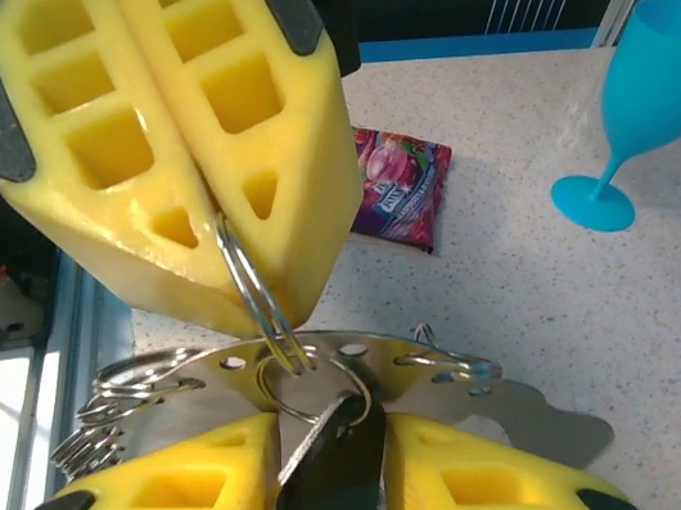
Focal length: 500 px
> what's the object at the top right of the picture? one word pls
goblet
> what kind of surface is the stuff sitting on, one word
countertop
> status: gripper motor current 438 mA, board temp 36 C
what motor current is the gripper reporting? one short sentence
The gripper motor current is 438 mA.
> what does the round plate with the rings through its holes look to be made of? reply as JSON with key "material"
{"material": "metal"}
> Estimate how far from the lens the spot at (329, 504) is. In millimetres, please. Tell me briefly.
86 mm, roughly.
